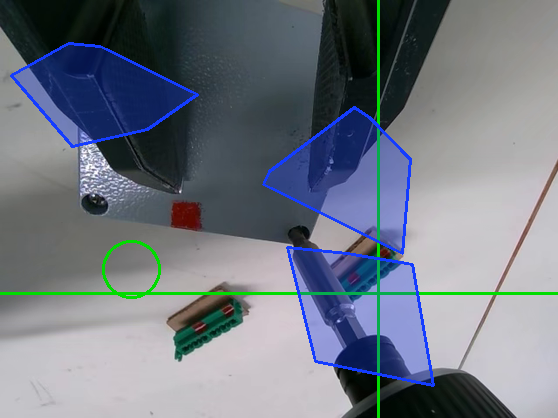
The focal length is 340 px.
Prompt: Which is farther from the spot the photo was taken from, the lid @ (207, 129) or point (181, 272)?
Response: point (181, 272)

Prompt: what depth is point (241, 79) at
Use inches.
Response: 3.5

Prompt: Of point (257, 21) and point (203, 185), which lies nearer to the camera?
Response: point (257, 21)

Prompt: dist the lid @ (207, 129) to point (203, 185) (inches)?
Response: 0.7

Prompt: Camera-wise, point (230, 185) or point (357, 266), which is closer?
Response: point (230, 185)

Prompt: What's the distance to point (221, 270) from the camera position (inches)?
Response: 7.8

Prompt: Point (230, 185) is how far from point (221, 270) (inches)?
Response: 4.0

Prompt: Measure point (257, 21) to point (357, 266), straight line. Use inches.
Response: 5.8

